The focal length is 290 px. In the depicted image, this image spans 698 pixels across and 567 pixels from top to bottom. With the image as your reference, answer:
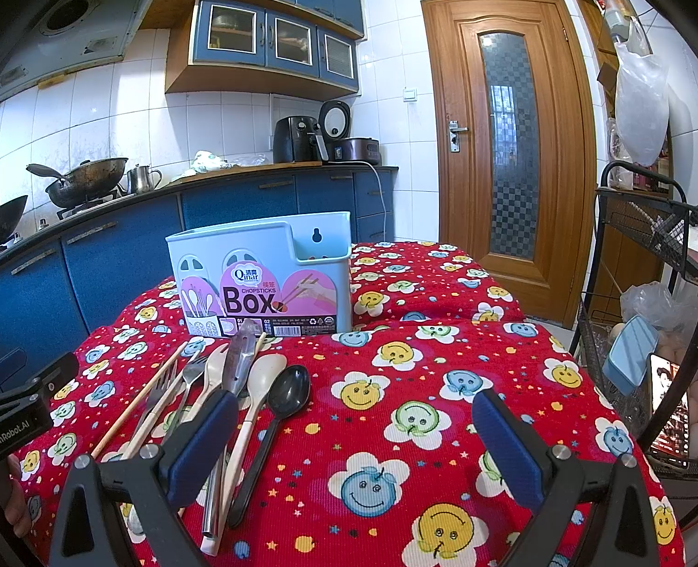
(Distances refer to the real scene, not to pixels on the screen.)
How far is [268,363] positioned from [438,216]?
59.52 inches

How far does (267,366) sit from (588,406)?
0.790ft

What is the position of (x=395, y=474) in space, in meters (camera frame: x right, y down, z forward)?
(0.023, 0.094, 0.116)

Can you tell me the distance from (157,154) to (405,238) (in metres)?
1.44

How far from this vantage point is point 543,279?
49.16 inches

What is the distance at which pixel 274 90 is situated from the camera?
1.29 m

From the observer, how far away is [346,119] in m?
1.58

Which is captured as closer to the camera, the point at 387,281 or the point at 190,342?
the point at 190,342

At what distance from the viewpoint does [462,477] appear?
0.356 feet

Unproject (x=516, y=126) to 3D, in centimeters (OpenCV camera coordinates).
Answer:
(82.0, -81.2, 107.7)

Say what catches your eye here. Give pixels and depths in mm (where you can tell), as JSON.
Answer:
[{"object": "cream spoon", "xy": [265, 373], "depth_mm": 193}, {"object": "black wire rack", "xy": [654, 322]}, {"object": "knife", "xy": [242, 355], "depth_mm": 214}, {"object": "black spoon", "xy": [286, 397], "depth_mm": 169}, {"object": "wooden door", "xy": [510, 174], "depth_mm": 1195}]

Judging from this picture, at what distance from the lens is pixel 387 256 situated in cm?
48.0

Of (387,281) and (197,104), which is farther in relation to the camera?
(197,104)

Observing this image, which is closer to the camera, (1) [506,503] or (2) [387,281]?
(1) [506,503]

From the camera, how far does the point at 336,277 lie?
25.1 centimetres

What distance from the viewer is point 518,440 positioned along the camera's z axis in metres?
0.06

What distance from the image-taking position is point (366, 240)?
1.50 m

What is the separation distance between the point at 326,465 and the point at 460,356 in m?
0.14
